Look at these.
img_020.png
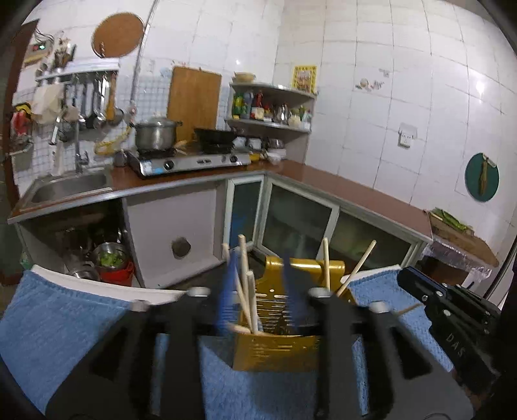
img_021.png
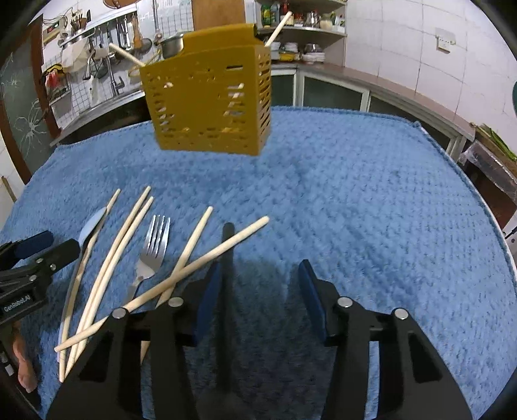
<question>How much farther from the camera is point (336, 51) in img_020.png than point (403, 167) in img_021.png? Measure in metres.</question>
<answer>1.05 metres</answer>
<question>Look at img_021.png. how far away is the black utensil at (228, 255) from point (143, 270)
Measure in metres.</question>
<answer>0.07 metres</answer>
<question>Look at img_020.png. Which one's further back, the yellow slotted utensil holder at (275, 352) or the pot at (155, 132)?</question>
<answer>The pot</answer>
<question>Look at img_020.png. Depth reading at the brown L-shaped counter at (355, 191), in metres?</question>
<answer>1.22 metres</answer>
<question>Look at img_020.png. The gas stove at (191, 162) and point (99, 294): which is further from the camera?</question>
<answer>The gas stove at (191, 162)</answer>
